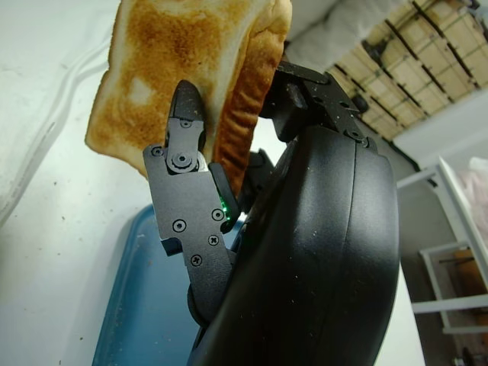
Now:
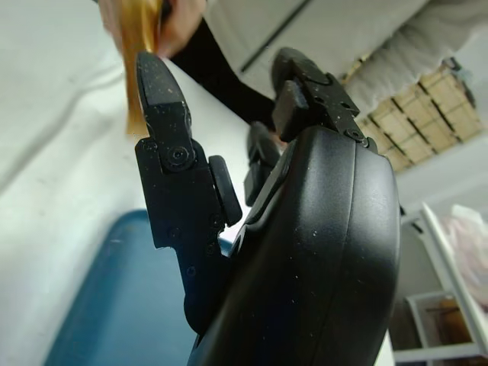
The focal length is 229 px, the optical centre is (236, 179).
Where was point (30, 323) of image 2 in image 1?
[69, 327]
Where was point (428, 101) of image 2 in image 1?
[444, 44]
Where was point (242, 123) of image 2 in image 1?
hidden
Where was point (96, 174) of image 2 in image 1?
[108, 168]
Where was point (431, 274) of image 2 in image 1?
[444, 226]
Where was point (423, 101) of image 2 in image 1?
[439, 45]
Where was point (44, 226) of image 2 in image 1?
[66, 229]
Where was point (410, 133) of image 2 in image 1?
[425, 82]
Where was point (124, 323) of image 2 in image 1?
[160, 314]
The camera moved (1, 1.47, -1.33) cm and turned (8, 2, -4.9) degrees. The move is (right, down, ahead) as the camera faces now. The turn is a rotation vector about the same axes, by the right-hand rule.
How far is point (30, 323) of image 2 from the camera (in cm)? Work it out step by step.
Match in image 1: (69, 327)
Lens distortion: too large to triangulate
Depth ≈ 14.9 cm
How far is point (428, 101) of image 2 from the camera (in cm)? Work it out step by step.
Match in image 1: (444, 44)
Lens distortion: too large to triangulate
Depth ≈ 232.2 cm
